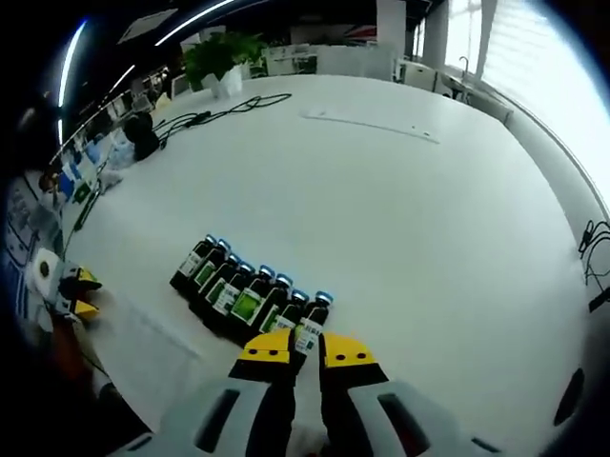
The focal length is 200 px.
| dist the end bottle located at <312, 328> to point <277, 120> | 41.8 centimetres. |
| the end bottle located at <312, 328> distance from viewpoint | 13.6 centimetres. |
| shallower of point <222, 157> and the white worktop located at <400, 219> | The white worktop located at <400, 219>. |
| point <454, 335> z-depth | 13.1 centimetres. |
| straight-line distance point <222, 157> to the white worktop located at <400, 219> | 30.5 centimetres. |
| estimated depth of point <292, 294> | 15.4 centimetres. |
